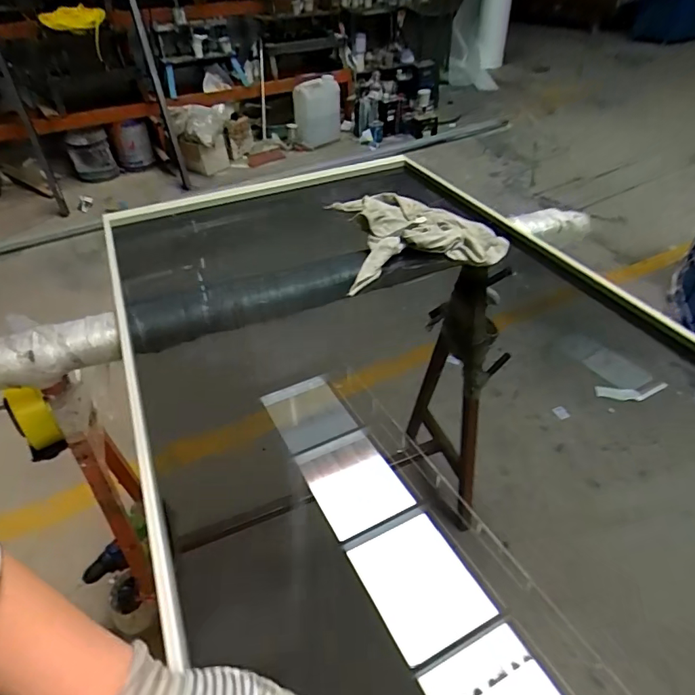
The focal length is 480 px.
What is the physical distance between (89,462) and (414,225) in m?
0.747

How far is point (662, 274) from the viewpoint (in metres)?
2.339

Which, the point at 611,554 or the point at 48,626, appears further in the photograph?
the point at 611,554

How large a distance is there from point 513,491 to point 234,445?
3.147 ft

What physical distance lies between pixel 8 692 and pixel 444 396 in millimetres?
1800

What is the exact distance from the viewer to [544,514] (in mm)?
1531

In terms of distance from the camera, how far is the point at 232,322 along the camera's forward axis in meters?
0.827

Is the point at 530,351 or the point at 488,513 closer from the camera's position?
the point at 488,513

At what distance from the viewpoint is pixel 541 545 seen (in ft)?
4.851

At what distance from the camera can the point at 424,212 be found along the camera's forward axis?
0.965m

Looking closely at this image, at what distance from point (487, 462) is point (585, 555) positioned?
15.31 inches

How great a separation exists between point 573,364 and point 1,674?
197.7 cm

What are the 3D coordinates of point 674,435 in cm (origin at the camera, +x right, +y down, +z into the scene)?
(110.8, 30.0, 163.3)

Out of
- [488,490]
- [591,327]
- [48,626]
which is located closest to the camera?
[48,626]

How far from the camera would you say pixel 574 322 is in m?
2.042

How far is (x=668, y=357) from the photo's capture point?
1.842 m

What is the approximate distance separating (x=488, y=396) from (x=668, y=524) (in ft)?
2.154

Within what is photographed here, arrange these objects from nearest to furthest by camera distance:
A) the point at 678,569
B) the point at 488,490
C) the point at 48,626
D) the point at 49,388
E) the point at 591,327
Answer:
the point at 48,626, the point at 49,388, the point at 678,569, the point at 488,490, the point at 591,327

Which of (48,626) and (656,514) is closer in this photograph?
(48,626)

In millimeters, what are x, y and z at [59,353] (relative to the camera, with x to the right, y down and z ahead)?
(-433, 10, 725)

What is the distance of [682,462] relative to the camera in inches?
60.77

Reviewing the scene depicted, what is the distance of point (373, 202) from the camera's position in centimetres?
101.8

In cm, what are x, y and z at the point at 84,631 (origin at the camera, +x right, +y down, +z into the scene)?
(-17.2, 18.6, 31.4)
